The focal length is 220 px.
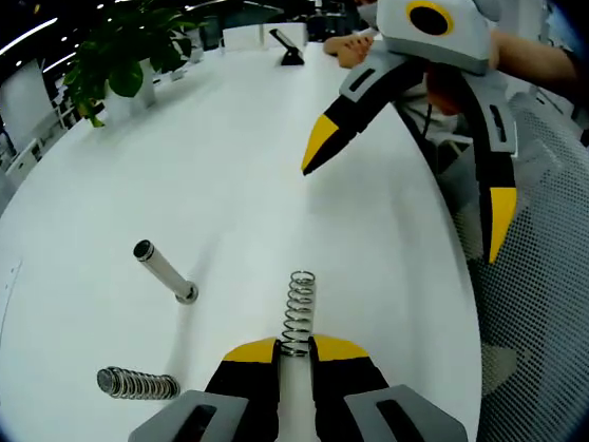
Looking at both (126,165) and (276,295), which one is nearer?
(276,295)

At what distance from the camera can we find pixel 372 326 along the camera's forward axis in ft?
0.412

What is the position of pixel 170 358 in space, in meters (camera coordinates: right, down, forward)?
(-0.080, 0.088, 0.109)

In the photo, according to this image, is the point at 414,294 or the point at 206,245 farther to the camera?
the point at 206,245

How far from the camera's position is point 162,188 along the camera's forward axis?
8.36 inches

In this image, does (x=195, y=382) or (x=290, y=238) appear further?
(x=290, y=238)

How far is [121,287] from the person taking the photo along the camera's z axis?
13.8cm

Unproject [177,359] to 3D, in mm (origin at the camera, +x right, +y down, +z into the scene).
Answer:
(-75, 87, 109)

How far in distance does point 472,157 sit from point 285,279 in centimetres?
22.6

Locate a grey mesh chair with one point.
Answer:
(559, 295)

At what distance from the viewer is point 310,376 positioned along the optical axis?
0.351 feet

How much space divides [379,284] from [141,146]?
370 millimetres

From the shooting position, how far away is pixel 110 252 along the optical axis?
0.522 feet

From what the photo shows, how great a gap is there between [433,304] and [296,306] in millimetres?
100

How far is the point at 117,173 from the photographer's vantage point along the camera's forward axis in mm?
240

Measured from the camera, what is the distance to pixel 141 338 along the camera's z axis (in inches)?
4.51

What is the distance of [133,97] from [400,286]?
0.590 metres

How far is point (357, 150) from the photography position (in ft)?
0.814
